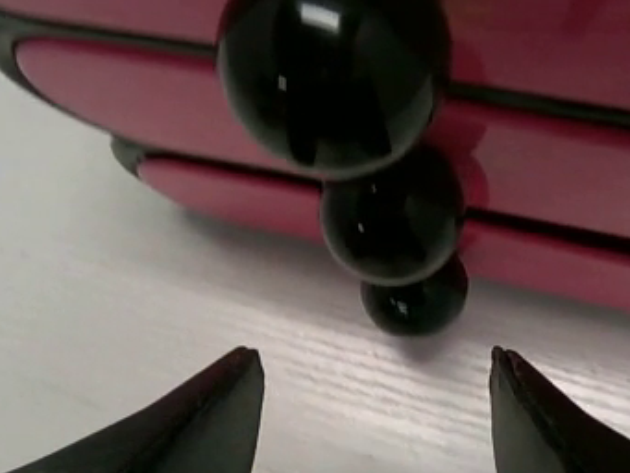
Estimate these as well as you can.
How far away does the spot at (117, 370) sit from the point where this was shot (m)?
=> Roughly 0.255 m.
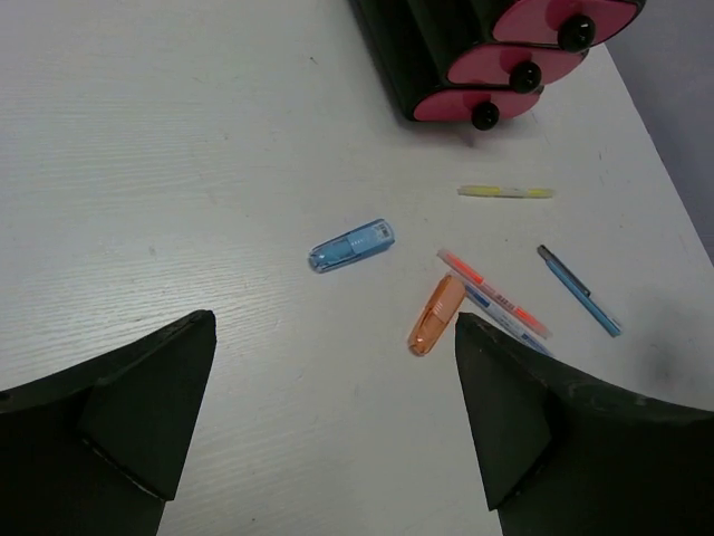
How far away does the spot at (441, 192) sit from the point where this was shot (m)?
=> Roughly 0.468 m.
